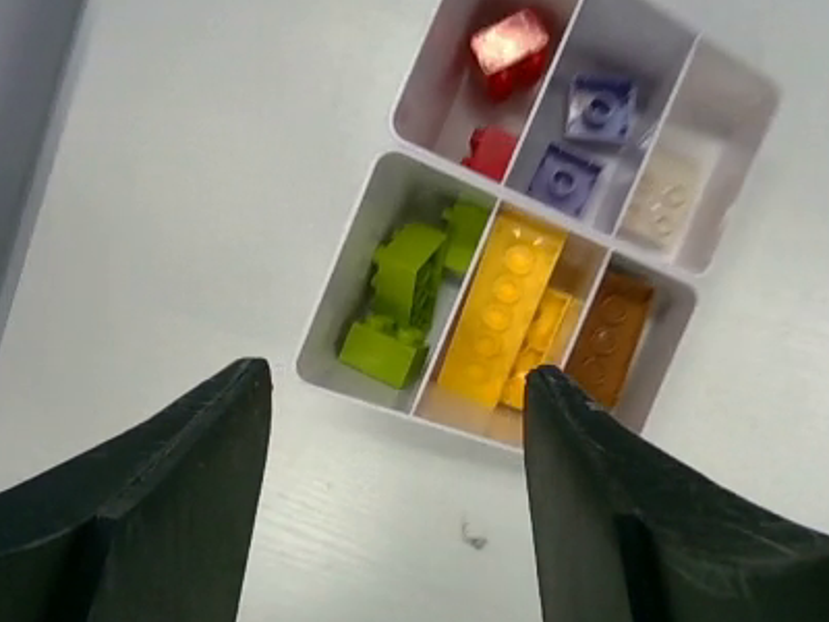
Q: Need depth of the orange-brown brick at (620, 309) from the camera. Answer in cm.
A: 39.1cm
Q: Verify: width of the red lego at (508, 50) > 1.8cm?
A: yes
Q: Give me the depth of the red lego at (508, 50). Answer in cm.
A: 35.9cm
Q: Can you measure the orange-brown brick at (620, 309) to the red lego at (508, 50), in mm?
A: 133mm
